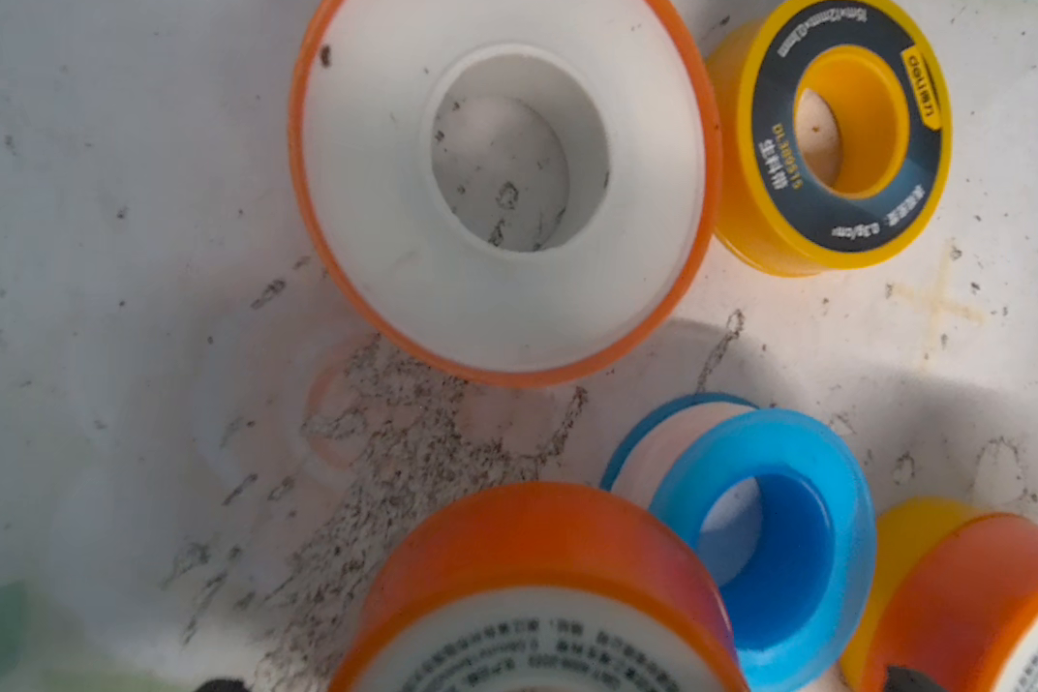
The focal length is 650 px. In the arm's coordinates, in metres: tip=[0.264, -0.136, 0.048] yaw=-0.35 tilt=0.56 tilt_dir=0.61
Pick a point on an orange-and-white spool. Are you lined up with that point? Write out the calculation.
Orange-and-white spool: pixel (538, 590)
Spot straight below the gripper: (559, 682)
Error right in the image ≈ -0.004 m
Error up in the image ≈ 0.013 m
Image right, in the arm's axes = (cos(yaw), sin(yaw)) = (cos(-0.35), sin(-0.35)) = (0.939, -0.343)
Image up, in the arm's axes = (-sin(yaw), cos(yaw)) = (0.343, 0.939)
Move = error right * image right + error up * image up = -0.004 * (0.939, -0.343) + 0.013 * (0.343, 0.939) = (0.001, 0.014) m
Target = tip + move = (0.264, -0.136) + (0.001, 0.014) = (0.265, -0.122) m
Distance to move = sqrt(0.001^2 + 0.014^2) = 0.014 m
Lined up (within 0.02 m)? 0.014 < 0.02, so yes
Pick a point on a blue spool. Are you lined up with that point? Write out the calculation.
Blue spool: pixel (797, 590)
Spot straight below the gripper: (559, 682)
Error right in the image ≈ 0.060 m
Error up in the image ≈ -0.005 m, ignoring height (the point only appears above the landing spot because of the viewpoint)
Image right, in the arm's axes = (cos(yaw), sin(yaw)) = (cos(-0.35), sin(-0.35)) = (0.939, -0.343)
Image up, in the arm's axes = (-sin(yaw), cos(yaw)) = (0.343, 0.939)
Move = error right * image right + error up * image up = 0.060 * (0.939, -0.343) + (-0.005) * (0.343, 0.939) = (0.055, -0.025) m
Target = tip + move = (0.264, -0.136) + (0.055, -0.025) = (0.319, -0.161) m
Distance to move = sqrt(0.055^2 + (-0.025)^2) = 0.060 m
Lined up (within 0.02 m)? 0.060 >= 0.02, so no
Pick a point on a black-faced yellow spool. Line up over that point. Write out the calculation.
Black-faced yellow spool: pixel (836, 45)
Spot straight below the gripper: (559, 682)
Error right in the image ≈ 0.065 m
Error up in the image ≈ 0.101 m
Image right, in the arm's axes = (cos(yaw), sin(yaw)) = (cos(-0.35), sin(-0.35)) = (0.939, -0.343)
Image up, in the arm's axes = (-sin(yaw), cos(yaw)) = (0.343, 0.939)
Move = error right * image right + error up * image up = 0.065 * (0.939, -0.343) + 0.101 * (0.343, 0.939) = (0.096, 0.073) m
Target = tip + move = (0.264, -0.136) + (0.096, 0.073) = (0.360, -0.063) m
Distance to move = sqrt(0.096^2 + 0.073^2) = 0.121 m
Lined up already (within 0.02 m)? 0.121 >= 0.02, so no
